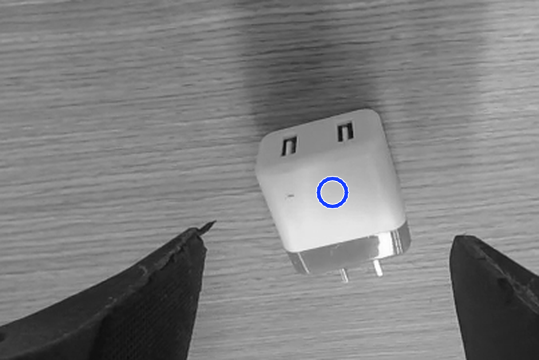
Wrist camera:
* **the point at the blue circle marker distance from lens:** 0.158 metres
